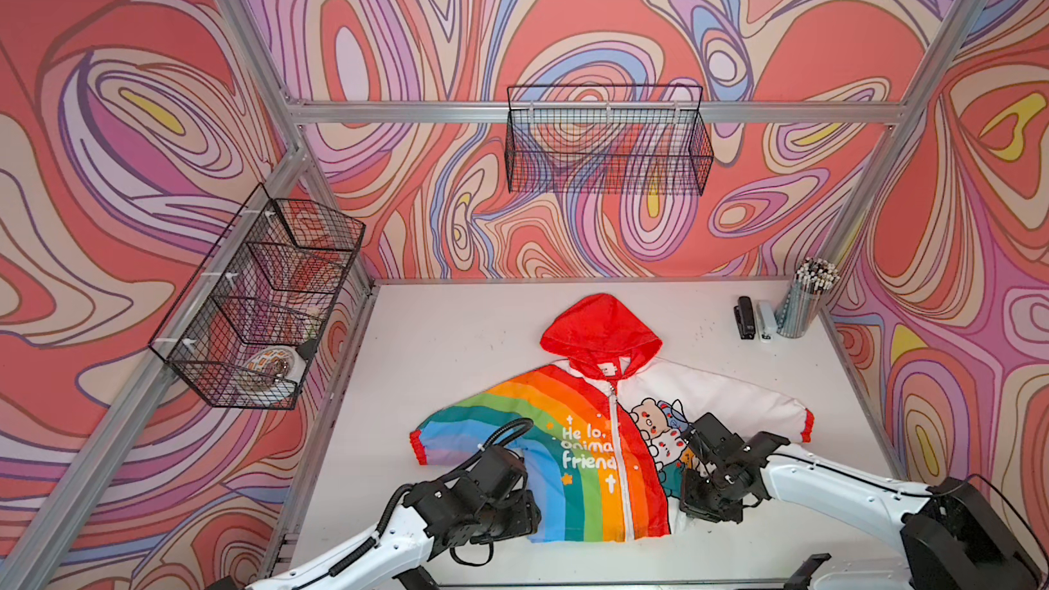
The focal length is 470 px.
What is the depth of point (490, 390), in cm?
100.6
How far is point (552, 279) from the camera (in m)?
1.257
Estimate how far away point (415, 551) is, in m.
0.534
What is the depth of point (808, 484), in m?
0.553
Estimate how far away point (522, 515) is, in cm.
72.2
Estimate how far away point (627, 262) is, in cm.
123.3
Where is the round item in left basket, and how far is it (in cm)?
(275, 369), 72.0 cm
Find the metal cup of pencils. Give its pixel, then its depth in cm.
(796, 308), 104.7 cm
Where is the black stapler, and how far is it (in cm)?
(744, 312), 111.4 cm
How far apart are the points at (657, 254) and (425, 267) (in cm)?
60.2
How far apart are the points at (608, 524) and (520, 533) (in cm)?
19.9
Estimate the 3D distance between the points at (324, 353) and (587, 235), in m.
0.674
